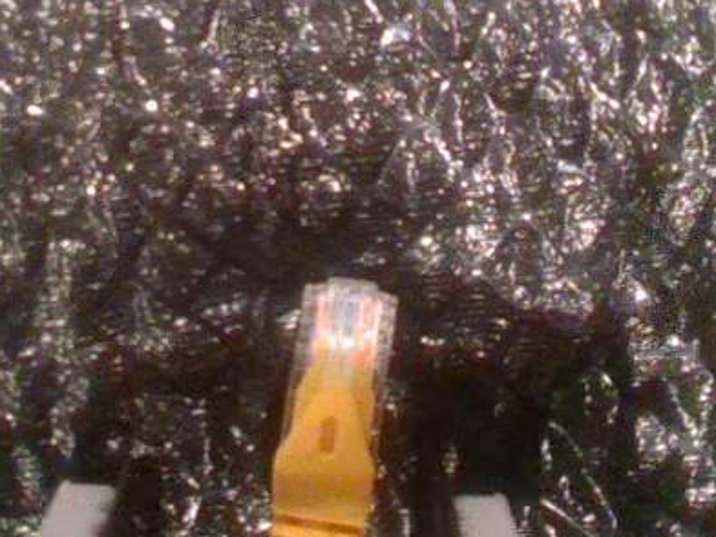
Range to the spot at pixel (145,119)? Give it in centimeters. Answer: 14
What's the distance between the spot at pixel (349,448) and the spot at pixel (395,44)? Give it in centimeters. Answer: 5
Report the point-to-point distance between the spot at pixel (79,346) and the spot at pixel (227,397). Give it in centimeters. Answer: 2
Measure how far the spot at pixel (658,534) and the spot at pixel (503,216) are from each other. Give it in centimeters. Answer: 5
